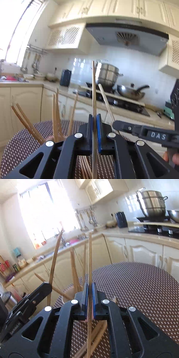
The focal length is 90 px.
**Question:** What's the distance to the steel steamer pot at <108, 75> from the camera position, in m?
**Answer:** 0.96 m.

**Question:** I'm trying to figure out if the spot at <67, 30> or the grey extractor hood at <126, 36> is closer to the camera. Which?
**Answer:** The grey extractor hood at <126, 36>.

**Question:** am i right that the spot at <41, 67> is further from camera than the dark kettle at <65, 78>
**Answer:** Yep.

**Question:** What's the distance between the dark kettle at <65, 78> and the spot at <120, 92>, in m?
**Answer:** 0.74 m.

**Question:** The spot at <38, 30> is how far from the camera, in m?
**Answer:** 1.23 m.

